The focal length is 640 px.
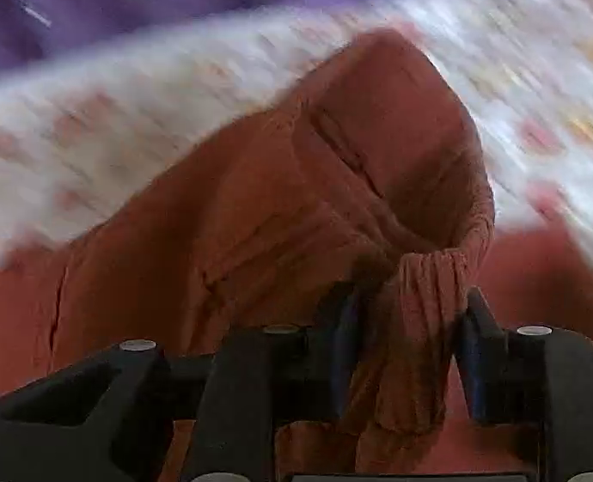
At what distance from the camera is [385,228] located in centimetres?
15.4

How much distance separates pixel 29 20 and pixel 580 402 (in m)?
0.519

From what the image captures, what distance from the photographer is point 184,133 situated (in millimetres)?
403

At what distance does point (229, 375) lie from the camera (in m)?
0.091

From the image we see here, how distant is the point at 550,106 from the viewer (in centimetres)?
36.9

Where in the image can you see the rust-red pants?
[275,216]

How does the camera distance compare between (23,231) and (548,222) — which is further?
(23,231)

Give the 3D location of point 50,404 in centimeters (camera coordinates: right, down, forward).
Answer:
(-3.6, 2.4, 8.7)

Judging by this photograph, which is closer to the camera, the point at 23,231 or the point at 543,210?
the point at 543,210

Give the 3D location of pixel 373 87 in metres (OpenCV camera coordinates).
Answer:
(0.021, -0.043, 0.174)

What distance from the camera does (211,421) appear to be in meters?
0.080

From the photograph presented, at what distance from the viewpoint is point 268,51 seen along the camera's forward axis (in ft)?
1.488

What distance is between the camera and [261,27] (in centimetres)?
47.4

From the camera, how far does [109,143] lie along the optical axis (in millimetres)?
407

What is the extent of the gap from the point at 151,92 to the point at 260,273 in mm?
319

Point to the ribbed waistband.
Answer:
(421,302)

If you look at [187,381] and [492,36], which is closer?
[187,381]

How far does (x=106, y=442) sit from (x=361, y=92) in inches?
4.98

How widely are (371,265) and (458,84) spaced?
0.947 ft
